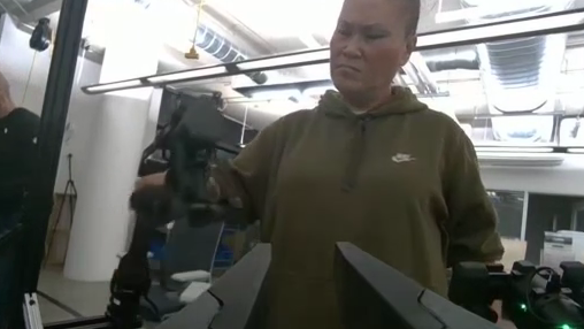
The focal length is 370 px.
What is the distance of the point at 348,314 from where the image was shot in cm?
9.1

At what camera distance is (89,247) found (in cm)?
401.7

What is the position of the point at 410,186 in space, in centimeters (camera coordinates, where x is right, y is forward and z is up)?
(17.9, 57.2, -3.5)

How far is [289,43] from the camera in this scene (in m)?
3.723

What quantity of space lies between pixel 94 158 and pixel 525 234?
504.8cm

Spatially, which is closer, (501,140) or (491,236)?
(491,236)

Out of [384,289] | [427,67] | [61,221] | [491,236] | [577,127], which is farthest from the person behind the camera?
[61,221]

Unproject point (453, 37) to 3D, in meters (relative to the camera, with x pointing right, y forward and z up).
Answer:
(0.950, 2.285, 0.748)

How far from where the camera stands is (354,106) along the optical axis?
684mm

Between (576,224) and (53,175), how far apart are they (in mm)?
5009

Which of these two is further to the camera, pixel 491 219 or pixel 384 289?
pixel 491 219

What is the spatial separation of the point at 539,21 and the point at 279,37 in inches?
86.15

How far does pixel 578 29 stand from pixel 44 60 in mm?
4675

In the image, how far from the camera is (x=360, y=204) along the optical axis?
1.894 ft

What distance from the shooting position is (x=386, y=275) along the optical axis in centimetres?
8.2

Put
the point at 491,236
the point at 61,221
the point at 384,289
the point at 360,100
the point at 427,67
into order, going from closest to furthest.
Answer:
the point at 384,289 < the point at 491,236 < the point at 360,100 < the point at 427,67 < the point at 61,221

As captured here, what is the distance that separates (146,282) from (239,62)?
2.514m

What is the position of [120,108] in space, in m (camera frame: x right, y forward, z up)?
(-2.006, 4.268, 0.649)

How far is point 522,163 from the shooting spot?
4517mm

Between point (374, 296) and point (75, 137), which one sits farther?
point (75, 137)

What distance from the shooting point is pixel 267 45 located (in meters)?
3.769

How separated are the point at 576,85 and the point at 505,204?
1515mm

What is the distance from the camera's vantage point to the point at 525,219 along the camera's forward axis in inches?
173.32
